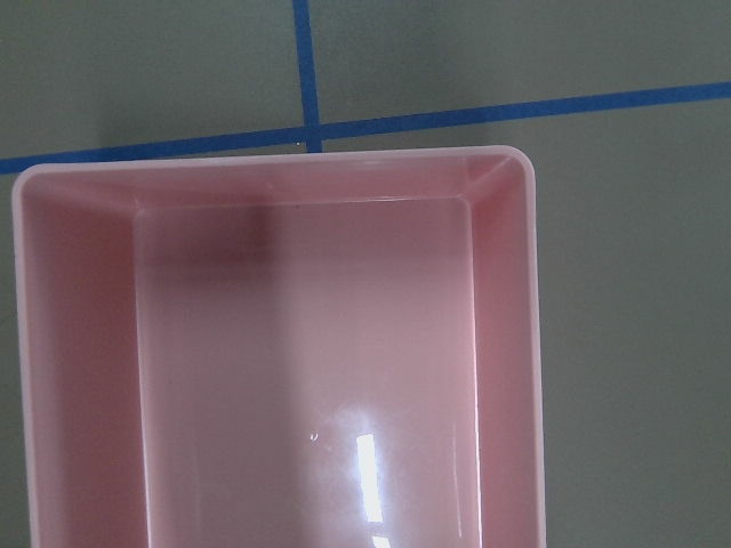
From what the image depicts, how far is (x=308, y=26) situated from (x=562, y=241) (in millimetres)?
219

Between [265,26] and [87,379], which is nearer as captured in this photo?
[87,379]

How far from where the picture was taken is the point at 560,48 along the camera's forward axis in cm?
34.6

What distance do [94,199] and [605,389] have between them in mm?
340

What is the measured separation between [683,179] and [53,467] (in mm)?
408

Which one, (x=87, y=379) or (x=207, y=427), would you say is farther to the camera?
(x=207, y=427)

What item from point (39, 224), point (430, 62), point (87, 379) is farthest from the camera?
point (430, 62)

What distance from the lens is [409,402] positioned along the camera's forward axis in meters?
0.350

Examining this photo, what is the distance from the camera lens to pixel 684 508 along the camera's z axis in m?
0.352

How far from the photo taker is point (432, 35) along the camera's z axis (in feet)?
1.139

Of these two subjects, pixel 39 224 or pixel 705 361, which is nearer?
pixel 39 224

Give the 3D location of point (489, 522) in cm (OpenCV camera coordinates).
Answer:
(8.0, 16.4, 34.5)

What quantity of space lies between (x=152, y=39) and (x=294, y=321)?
8.27 inches

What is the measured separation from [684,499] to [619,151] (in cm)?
23.7

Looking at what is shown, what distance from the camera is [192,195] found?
0.316m

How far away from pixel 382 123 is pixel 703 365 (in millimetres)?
267

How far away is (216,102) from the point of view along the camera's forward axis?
35.1 cm

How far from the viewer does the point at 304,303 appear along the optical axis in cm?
35.0

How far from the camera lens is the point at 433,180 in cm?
29.9

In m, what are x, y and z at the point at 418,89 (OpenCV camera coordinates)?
(0.034, -0.121, 0.348)

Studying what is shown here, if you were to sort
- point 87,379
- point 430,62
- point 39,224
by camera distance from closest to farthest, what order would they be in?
point 39,224 → point 87,379 → point 430,62

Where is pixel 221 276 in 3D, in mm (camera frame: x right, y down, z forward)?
(-97, 3, 351)

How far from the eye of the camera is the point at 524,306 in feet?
0.836
